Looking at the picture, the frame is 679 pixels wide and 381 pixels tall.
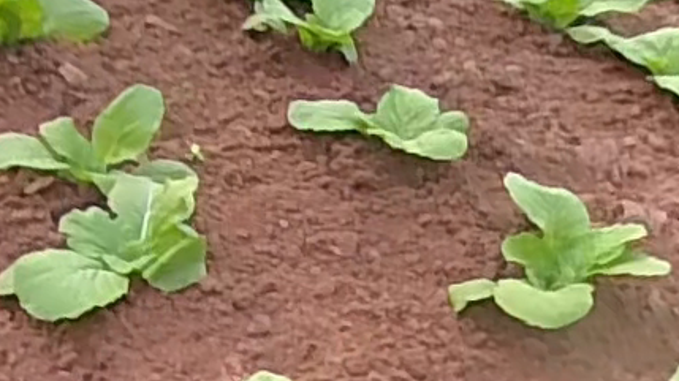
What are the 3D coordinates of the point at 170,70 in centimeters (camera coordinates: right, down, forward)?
(-22.4, -15.9, 126.2)

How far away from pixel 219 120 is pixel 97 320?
39.4 cm

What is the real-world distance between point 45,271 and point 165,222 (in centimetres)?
12.0

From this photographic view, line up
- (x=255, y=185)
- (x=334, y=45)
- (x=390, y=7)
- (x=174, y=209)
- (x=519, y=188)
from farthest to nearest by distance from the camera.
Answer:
(x=390, y=7) → (x=334, y=45) → (x=255, y=185) → (x=519, y=188) → (x=174, y=209)

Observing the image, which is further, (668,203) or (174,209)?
(668,203)

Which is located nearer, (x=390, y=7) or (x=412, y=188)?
(x=412, y=188)

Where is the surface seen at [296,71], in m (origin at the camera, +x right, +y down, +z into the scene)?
(-0.057, -0.158, 1.275)

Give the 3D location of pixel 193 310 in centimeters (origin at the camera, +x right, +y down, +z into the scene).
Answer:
(-14.0, 11.5, 91.2)

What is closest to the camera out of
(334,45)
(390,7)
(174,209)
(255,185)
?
(174,209)

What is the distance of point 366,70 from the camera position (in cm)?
129.0

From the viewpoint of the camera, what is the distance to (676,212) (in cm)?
113.8

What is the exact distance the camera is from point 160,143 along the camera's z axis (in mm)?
1123

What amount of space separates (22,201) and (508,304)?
19.73 inches

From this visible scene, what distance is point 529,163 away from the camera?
3.910 feet

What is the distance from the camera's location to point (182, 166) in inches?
41.86

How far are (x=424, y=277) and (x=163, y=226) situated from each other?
0.904 feet

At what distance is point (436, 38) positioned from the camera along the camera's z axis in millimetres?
1434

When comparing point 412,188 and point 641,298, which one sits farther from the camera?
point 412,188

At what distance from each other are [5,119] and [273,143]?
1.034 feet

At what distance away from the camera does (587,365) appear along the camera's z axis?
35.81 inches

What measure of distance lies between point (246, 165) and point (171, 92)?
0.575 ft

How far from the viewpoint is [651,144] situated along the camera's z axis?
1259 mm

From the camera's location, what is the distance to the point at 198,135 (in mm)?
1173
